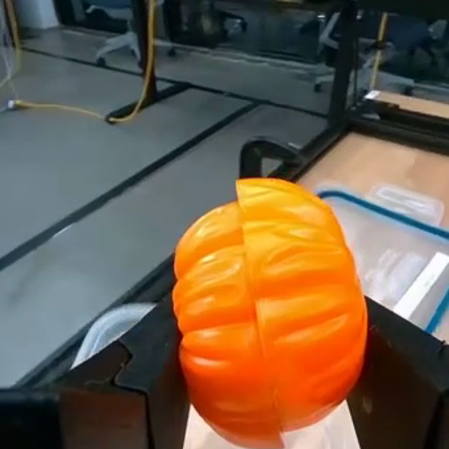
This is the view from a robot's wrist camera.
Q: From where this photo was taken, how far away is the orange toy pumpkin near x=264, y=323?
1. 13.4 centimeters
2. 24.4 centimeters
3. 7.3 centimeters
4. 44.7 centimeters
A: 3.
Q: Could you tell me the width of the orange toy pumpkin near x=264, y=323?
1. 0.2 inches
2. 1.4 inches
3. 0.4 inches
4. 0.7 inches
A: 2.
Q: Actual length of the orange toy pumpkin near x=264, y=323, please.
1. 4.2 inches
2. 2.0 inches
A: 2.
